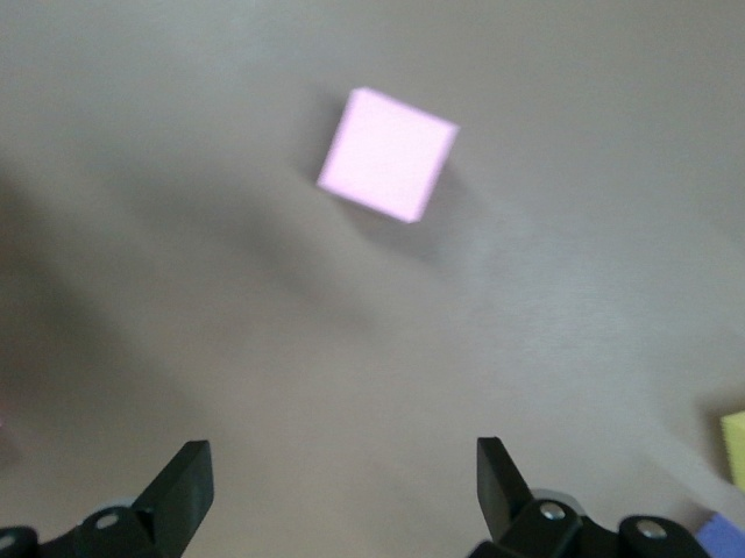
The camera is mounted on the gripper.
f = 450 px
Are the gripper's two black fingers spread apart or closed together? They are spread apart, with a wide gap between them.
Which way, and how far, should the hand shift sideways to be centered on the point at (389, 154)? Right 2.0 cm
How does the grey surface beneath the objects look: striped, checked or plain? Plain, with soft shadows
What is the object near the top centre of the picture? It is a pale pink cube.
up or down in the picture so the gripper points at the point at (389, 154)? Up
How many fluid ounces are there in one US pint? There are 16 US fluid ounces in one US pint.
